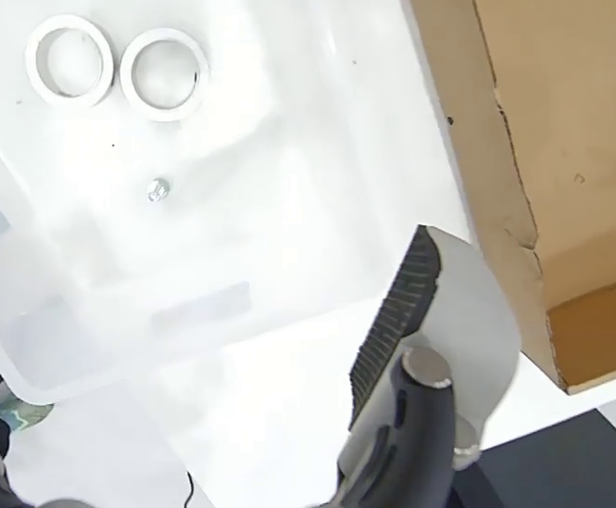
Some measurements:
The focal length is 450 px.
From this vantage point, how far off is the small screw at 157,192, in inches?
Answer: 10.2 in
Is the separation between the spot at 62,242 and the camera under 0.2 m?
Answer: no
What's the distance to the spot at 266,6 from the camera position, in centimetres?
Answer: 24.1 cm
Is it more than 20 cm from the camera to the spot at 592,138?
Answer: yes
